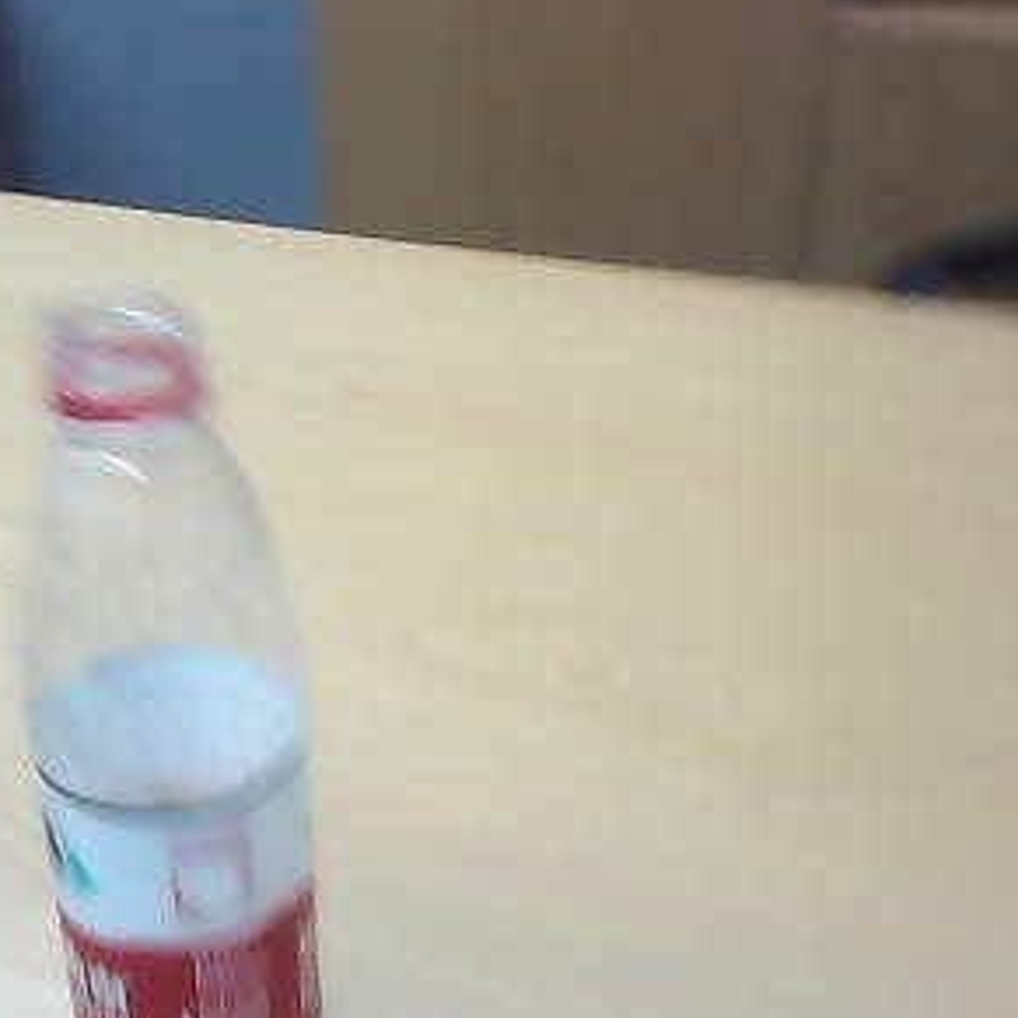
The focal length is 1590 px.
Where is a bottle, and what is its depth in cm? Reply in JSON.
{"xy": [166, 690], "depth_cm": 33.4}
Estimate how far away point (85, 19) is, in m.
2.189
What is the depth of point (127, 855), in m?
0.347
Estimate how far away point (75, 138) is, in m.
2.298
